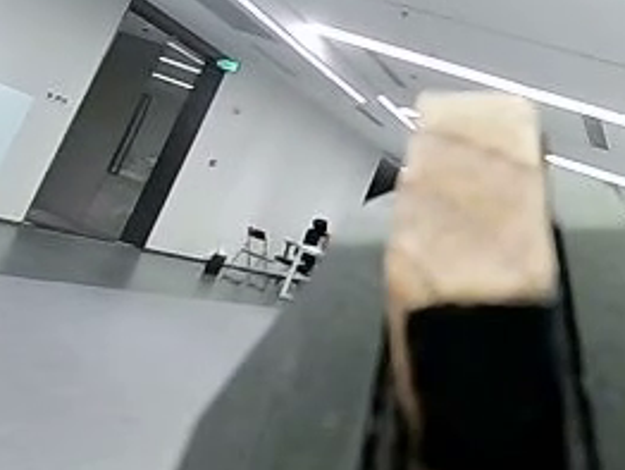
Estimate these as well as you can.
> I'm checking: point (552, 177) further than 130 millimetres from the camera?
No.
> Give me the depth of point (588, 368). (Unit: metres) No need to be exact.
0.06
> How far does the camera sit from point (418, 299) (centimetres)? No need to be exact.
6
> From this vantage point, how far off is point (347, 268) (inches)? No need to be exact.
3
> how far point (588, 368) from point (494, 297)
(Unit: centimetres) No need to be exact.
1
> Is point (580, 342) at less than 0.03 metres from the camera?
No.
